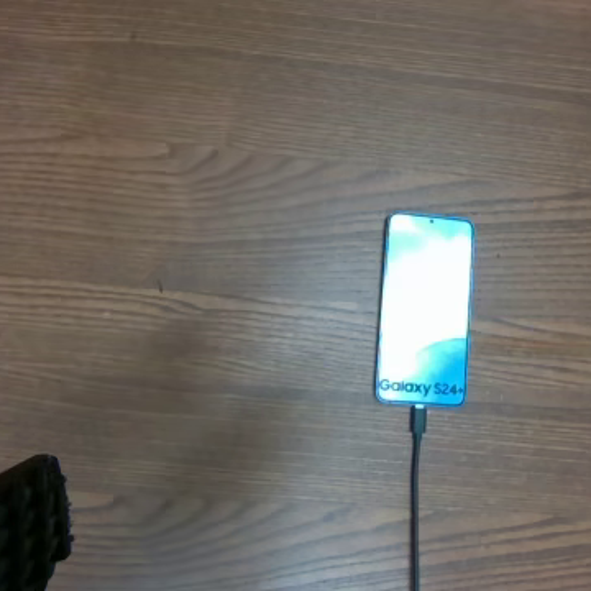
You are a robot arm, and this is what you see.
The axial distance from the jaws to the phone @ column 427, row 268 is 0.342 m.
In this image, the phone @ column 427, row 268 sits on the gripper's right.
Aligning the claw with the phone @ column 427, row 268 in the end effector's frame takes 0.086 m to the right and 0.104 m down.
